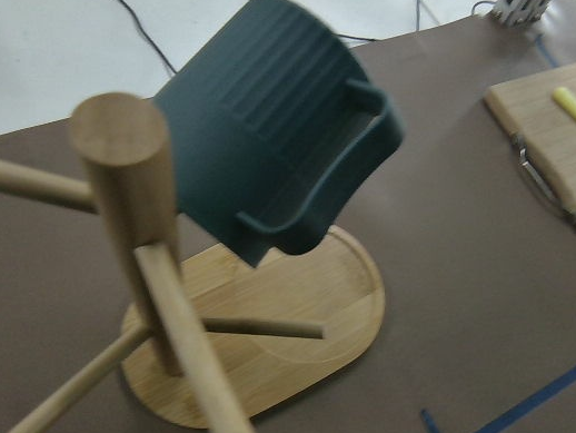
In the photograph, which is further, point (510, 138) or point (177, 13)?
point (177, 13)

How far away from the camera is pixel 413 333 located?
435 mm

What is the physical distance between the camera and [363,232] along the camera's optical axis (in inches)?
18.71

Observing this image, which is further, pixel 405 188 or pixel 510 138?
pixel 510 138

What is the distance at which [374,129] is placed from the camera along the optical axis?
0.186 m

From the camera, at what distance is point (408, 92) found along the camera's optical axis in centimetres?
56.9

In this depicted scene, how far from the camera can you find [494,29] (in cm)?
64.6

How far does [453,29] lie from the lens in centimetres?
63.2

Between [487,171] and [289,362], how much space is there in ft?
0.965

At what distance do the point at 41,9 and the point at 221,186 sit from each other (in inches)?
24.80

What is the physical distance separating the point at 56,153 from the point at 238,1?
39.6cm

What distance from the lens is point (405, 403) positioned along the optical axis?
1.328 ft

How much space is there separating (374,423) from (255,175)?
10.92 inches

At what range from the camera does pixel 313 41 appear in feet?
0.663

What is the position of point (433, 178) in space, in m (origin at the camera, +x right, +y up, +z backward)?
(0.147, 0.038, -0.519)

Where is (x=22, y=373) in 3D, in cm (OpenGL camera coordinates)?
(-18.9, -11.2, -37.4)

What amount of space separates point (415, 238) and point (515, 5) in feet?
1.147

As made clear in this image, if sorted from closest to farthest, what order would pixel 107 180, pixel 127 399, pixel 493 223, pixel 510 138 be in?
pixel 107 180 → pixel 127 399 → pixel 493 223 → pixel 510 138

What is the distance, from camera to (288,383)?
0.394m

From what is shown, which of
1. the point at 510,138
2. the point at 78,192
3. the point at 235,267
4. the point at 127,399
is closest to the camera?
the point at 78,192

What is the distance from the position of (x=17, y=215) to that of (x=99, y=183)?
1.070ft

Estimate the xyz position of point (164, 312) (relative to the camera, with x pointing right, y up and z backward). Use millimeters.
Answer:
(-38, -30, -162)

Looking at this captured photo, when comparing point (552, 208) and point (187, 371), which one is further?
point (552, 208)
